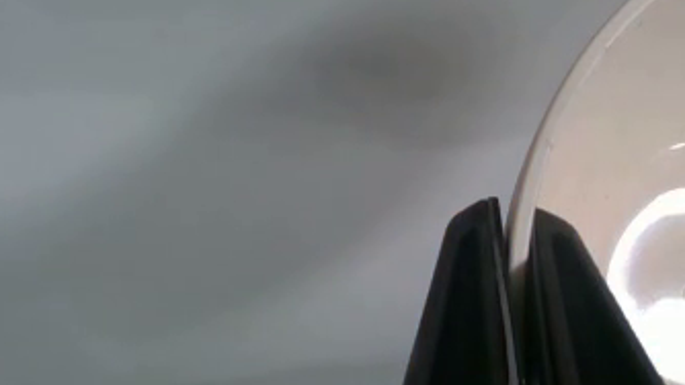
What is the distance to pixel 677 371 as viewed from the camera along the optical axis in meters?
0.156

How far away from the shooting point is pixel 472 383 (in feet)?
0.260

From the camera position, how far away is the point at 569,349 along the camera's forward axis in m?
0.082

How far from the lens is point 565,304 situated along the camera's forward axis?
0.089 m

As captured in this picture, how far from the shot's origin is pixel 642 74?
13.3cm

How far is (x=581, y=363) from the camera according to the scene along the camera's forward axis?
0.260ft

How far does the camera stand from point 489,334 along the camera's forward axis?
8.6 cm

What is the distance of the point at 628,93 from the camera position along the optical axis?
134 mm
